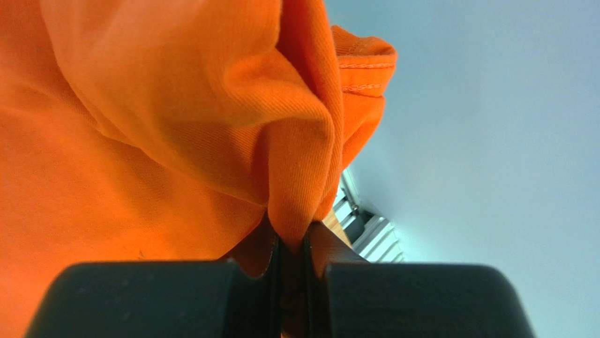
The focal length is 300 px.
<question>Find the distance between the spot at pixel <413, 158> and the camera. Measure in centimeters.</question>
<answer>33.9</answer>
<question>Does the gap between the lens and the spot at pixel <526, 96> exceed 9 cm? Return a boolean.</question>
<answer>True</answer>
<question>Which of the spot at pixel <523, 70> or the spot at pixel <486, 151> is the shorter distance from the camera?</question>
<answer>spot at pixel <523, 70></answer>
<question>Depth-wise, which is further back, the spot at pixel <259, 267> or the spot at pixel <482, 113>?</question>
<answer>spot at pixel <482, 113></answer>
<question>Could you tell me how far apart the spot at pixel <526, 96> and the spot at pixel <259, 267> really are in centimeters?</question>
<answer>25.4</answer>
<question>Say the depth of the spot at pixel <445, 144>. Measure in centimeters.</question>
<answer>30.2</answer>
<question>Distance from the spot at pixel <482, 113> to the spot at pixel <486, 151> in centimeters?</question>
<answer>4.1</answer>
